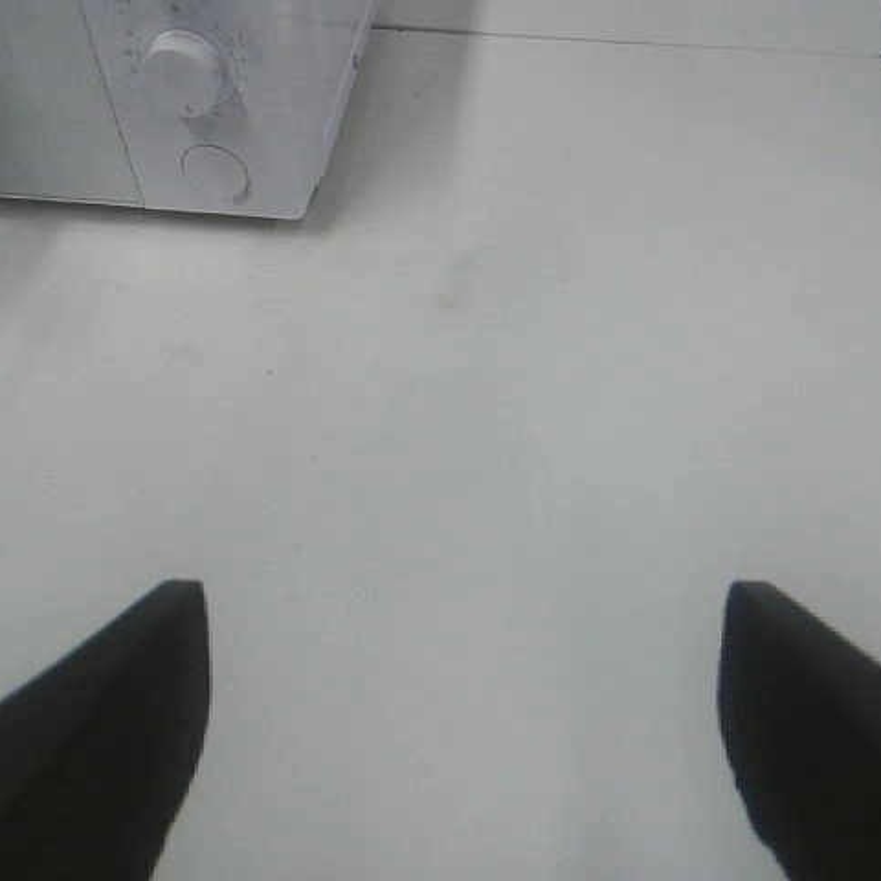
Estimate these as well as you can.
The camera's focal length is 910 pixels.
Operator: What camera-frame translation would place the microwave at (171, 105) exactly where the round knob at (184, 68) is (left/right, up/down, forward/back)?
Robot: 1.1 cm to the right / 1.2 cm up / 1.6 cm back
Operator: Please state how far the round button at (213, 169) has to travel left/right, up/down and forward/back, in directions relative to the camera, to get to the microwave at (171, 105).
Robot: 0.7 cm to the left / 1.9 cm up / 4.8 cm back
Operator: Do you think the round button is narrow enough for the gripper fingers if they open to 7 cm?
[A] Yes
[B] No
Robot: A
